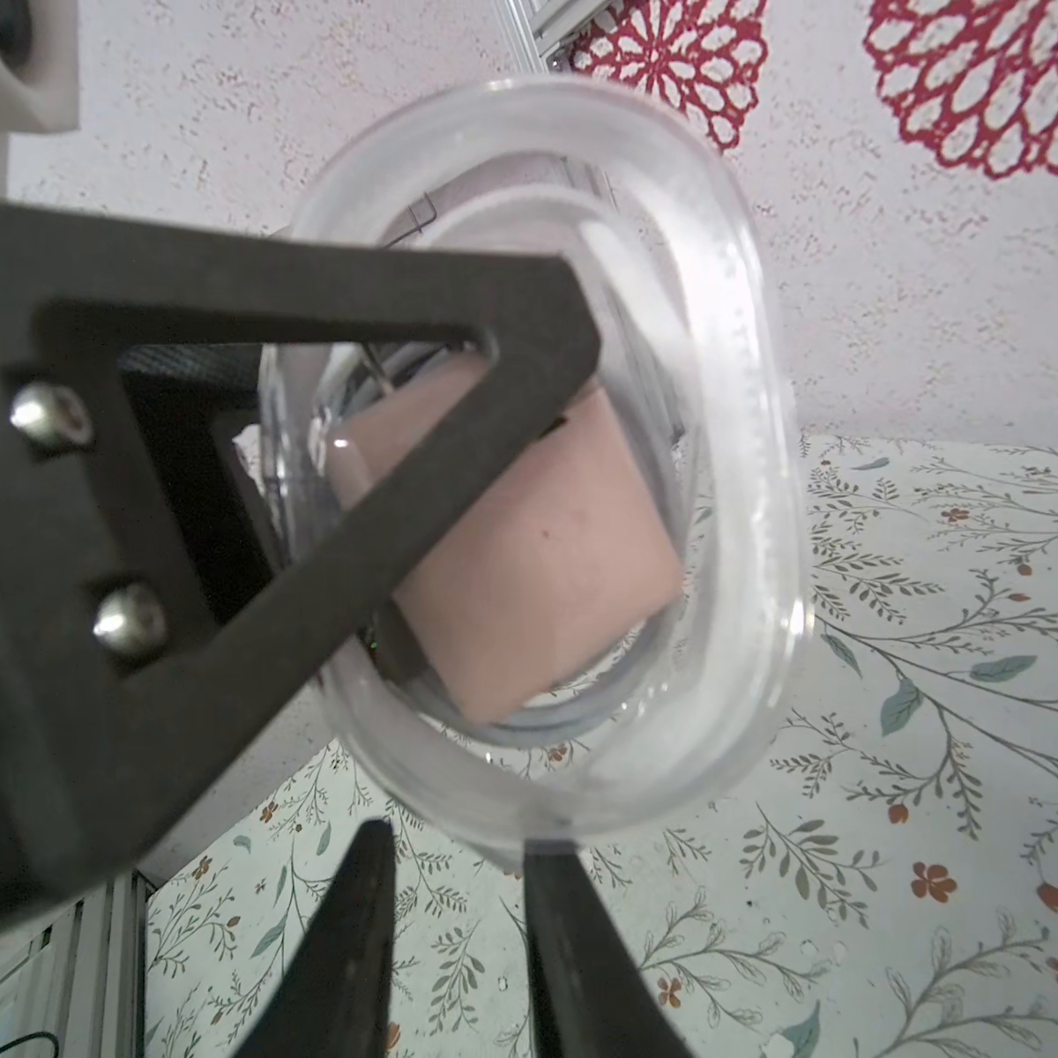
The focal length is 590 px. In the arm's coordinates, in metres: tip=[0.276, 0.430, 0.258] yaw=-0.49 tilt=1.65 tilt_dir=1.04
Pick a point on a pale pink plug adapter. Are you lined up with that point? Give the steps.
Pale pink plug adapter: at (552, 567)
Where the gripper would land if it went straight down: (462, 856)
Error right in the picture ≈ 0.033 m
Error up in the picture ≈ 0.005 m
Picture right, in the arm's axes = (cos(yaw), sin(yaw)) = (cos(-0.49), sin(-0.49)) = (0.882, -0.471)
Picture up, in the arm's axes = (-sin(yaw), cos(yaw)) = (0.471, 0.882)
Move = error right × picture right + error up × picture up = 0.033 × (0.882, -0.471) + 0.005 × (0.471, 0.882) = (0.031, -0.011) m
New position = tip + move = (0.276, 0.430) + (0.031, -0.011) = (0.307, 0.419) m
Length of the move = √(0.031² + (-0.011)²) = 0.033 m
Lined up (within 0.02 m)? 0.033 ≥ 0.02, so no
